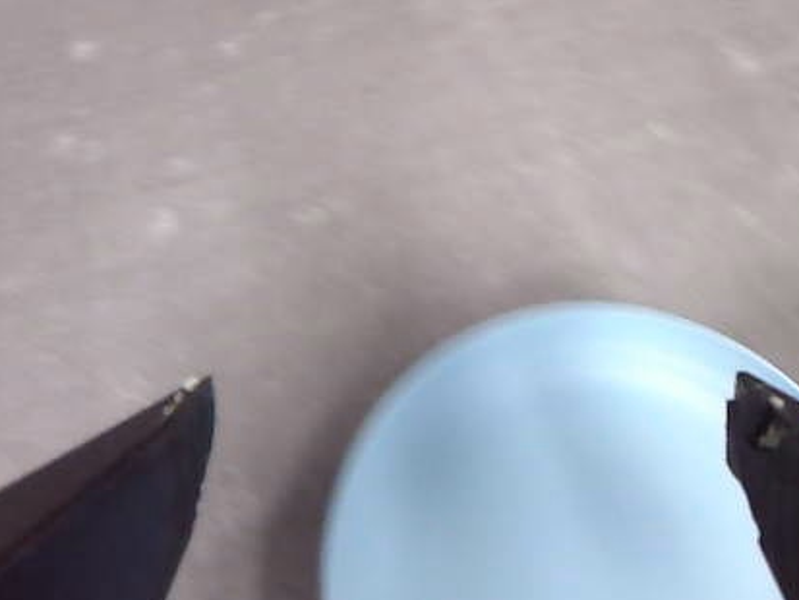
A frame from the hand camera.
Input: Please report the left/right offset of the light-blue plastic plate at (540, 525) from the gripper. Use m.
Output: Close to 0.026m right.
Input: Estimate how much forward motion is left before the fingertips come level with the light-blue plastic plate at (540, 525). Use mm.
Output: 155mm from the fingertips.
